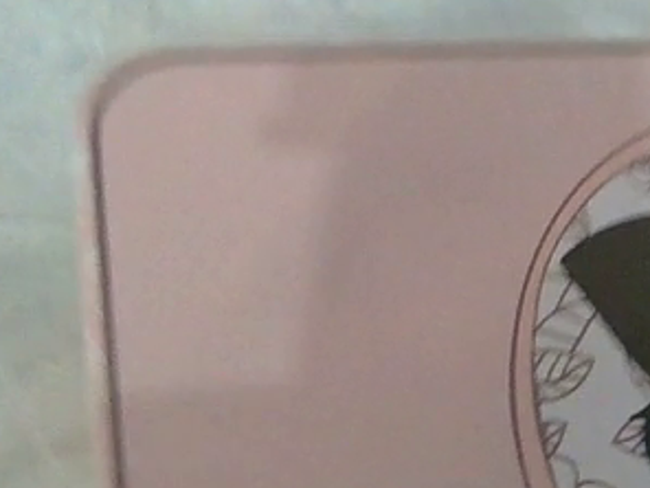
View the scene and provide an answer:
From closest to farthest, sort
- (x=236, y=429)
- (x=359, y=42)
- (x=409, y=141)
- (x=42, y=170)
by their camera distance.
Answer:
(x=236, y=429)
(x=409, y=141)
(x=42, y=170)
(x=359, y=42)

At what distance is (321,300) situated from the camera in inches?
5.15

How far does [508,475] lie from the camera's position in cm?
12.4

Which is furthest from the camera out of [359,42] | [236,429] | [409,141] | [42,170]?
[359,42]

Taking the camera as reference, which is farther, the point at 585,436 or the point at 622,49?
the point at 622,49

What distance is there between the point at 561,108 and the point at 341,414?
68 mm

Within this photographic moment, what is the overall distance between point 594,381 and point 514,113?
4.8 cm

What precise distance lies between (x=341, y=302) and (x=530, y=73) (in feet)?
0.184

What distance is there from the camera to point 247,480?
119mm

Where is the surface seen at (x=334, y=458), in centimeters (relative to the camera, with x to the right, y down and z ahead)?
(0.2, 3.0, 12.2)

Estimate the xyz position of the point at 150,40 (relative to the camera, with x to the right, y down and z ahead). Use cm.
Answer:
(-4.7, -5.6, 24.6)

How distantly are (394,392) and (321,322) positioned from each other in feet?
0.049

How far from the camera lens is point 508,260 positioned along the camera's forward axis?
138 mm

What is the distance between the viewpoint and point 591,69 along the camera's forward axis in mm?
155

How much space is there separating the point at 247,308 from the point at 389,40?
150mm

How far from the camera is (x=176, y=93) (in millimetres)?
141

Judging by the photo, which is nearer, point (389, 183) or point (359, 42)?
point (389, 183)

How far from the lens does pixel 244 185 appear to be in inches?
5.37

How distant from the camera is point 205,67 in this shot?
144 mm

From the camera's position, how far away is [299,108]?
0.469 ft

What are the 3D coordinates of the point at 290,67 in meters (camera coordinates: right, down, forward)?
(-0.005, -0.029, 0.146)
